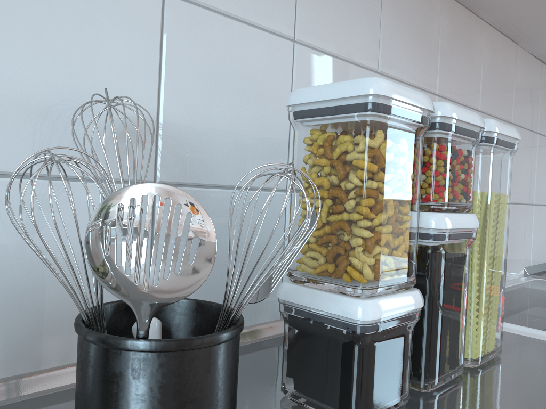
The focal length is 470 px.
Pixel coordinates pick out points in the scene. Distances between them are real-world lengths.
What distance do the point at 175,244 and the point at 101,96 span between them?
0.22m

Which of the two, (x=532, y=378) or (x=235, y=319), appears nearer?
(x=235, y=319)

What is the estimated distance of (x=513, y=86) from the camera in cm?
109

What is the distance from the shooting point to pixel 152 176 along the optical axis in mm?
456

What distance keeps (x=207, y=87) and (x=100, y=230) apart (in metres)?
0.32

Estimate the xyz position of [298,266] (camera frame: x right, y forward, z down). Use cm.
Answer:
(3, 39, 6)

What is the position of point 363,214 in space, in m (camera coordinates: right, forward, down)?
(0.08, 0.35, 0.01)

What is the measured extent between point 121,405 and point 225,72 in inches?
14.5

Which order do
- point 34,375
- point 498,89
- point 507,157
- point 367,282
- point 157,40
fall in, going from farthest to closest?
point 498,89 → point 507,157 → point 157,40 → point 34,375 → point 367,282

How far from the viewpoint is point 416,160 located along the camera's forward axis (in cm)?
39

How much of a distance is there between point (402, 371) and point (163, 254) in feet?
0.87

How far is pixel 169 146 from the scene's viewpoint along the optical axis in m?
0.47

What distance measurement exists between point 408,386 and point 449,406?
0.04m

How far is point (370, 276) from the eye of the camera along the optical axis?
1.14ft

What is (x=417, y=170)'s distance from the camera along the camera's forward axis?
1.27 feet

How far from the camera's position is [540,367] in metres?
0.51

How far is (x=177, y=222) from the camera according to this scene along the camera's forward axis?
478 mm

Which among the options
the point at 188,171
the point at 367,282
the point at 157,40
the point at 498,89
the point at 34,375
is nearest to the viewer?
the point at 367,282

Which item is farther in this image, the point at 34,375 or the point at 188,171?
the point at 188,171

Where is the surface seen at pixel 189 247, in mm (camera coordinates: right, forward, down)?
(-31, 210, 22)

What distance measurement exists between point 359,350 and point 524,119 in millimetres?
1037

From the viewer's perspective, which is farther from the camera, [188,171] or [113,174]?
[188,171]

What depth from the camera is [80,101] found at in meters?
0.41
